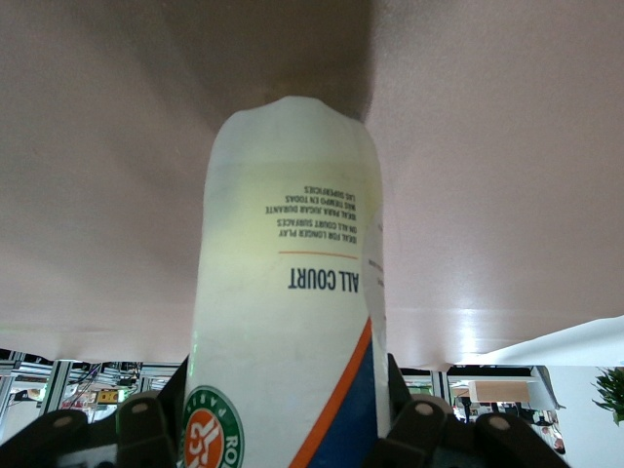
(1) Any can in view?
Solution: yes
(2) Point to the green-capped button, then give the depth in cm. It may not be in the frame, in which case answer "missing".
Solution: missing
